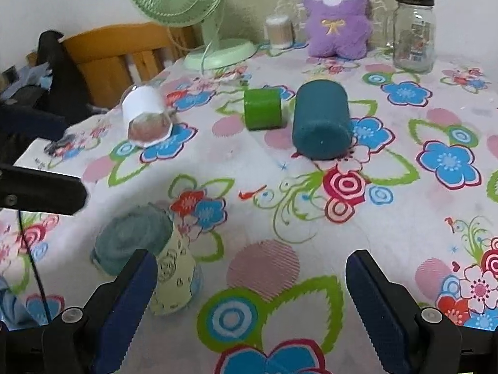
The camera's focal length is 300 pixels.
Prompt: To shift a digital zoom from framing the white cup at column 143, row 116 to framing the green cup at column 263, row 108, which horizontal direction must the view pan in the image, left or right?
Response: right

Prompt: If a robot correctly reported which side of the white cup at column 143, row 116 the green cup at column 263, row 108 is on, what did it report, right or left?
Response: right

